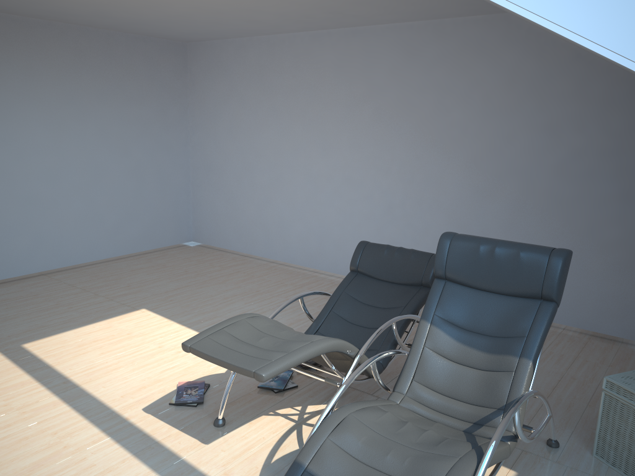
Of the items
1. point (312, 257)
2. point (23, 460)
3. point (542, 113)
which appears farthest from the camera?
point (312, 257)

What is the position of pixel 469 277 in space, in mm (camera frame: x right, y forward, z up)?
(894, 3230, -231)

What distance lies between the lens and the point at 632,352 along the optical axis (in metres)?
4.77

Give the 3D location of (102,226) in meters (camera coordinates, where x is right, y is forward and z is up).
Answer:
(-2.80, 7.17, 0.15)

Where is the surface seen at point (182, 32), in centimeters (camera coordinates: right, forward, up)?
(-170, 688, 257)

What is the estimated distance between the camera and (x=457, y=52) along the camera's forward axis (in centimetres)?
551

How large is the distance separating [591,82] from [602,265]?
1640 millimetres

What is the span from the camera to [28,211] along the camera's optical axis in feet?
20.9

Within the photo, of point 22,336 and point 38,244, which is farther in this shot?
point 38,244

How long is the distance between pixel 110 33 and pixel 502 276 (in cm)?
592

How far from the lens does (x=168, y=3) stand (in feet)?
16.8

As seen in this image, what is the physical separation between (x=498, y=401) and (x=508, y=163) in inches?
123

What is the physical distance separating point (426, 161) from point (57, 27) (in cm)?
449

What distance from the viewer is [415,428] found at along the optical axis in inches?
102

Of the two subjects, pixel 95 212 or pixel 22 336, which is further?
pixel 95 212

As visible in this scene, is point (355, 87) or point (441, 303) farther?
point (355, 87)

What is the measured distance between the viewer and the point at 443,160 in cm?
577

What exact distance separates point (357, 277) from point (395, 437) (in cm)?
195

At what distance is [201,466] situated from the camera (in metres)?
3.07

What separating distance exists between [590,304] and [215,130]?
523 centimetres

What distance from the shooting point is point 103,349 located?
456 cm

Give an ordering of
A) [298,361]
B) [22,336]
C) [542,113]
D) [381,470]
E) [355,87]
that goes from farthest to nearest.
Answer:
[355,87] > [542,113] > [22,336] > [298,361] > [381,470]

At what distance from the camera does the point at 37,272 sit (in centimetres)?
657
